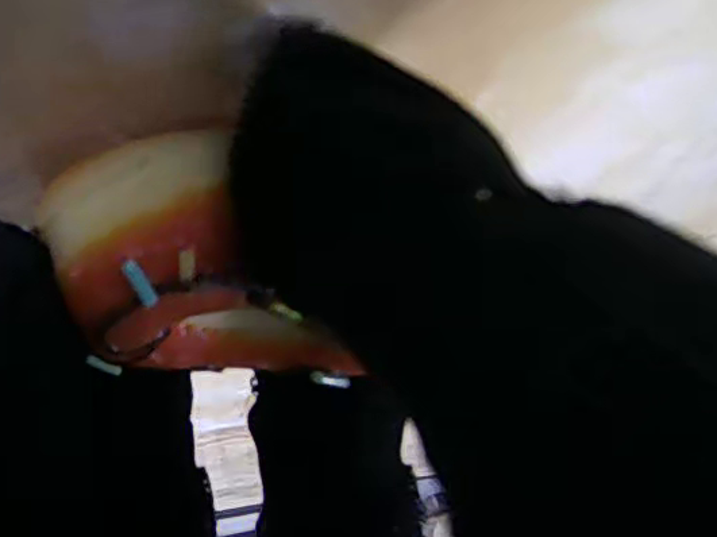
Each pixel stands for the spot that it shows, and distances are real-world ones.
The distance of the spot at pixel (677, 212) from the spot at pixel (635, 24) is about 7 cm.
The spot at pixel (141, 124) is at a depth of 9 cm.
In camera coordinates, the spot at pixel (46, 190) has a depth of 9 cm.
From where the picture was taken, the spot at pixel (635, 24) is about 10 cm away.
